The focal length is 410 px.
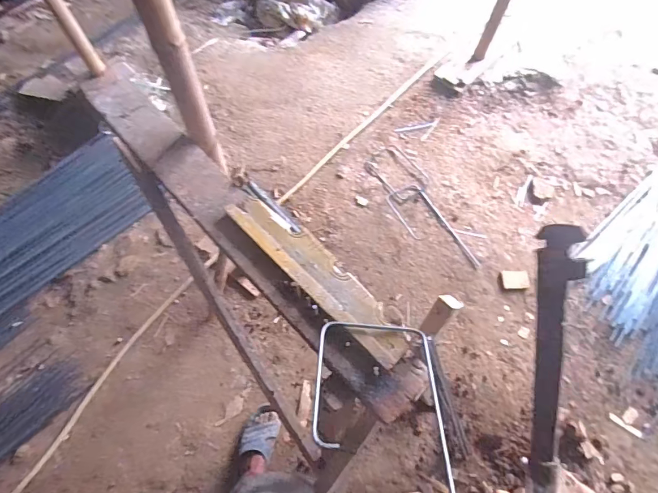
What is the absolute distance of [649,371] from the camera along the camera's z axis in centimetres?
143.5

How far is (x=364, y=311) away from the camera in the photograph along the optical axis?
733 millimetres

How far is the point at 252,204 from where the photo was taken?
847 mm

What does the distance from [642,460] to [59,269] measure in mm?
2462

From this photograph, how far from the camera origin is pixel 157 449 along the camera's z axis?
4.711ft

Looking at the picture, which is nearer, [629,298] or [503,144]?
[629,298]

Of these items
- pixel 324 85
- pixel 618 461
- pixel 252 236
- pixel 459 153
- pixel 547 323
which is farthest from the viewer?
pixel 324 85

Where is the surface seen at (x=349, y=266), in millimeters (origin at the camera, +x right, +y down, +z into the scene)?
(84, 82, 1666)

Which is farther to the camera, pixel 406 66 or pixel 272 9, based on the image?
pixel 272 9

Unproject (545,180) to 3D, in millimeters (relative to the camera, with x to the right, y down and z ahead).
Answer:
(986, -298, 1844)

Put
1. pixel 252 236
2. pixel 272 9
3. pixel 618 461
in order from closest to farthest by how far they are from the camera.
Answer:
pixel 252 236
pixel 618 461
pixel 272 9

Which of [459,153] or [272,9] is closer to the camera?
[459,153]

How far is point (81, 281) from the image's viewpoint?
1.737 meters

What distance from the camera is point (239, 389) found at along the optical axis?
1459 millimetres

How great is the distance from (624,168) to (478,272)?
97.8 centimetres

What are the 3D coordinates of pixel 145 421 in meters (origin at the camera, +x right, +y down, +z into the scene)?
(-0.669, 0.639, 1.474)

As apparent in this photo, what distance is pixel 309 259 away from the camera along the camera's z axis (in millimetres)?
789

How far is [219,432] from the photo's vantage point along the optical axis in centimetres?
142.6

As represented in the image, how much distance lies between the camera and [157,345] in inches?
62.91

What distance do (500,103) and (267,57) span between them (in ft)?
4.258

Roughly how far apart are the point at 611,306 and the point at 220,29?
2549mm

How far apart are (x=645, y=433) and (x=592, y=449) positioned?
0.208 meters

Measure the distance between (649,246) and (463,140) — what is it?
895mm
